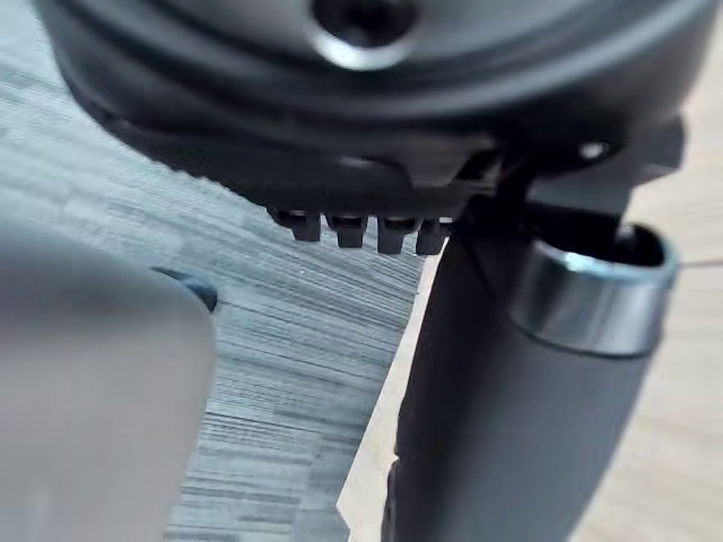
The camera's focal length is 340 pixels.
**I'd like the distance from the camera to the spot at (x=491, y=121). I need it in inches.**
1.7

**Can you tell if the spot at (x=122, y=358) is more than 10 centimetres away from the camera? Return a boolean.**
true

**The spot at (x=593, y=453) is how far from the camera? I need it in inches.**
2.0

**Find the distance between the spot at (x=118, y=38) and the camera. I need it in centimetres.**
4.1

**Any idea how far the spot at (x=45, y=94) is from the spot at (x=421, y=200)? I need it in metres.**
0.683

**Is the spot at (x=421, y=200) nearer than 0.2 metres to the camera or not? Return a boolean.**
true

